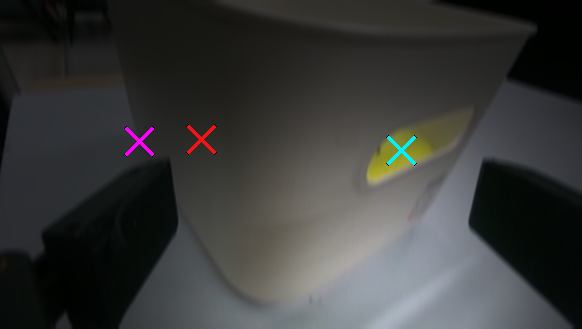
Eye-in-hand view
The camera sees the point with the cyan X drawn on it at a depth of 197 millimeters.
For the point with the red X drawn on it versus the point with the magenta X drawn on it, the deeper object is the point with the magenta X drawn on it.
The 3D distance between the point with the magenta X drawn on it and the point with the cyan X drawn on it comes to 236 millimeters.
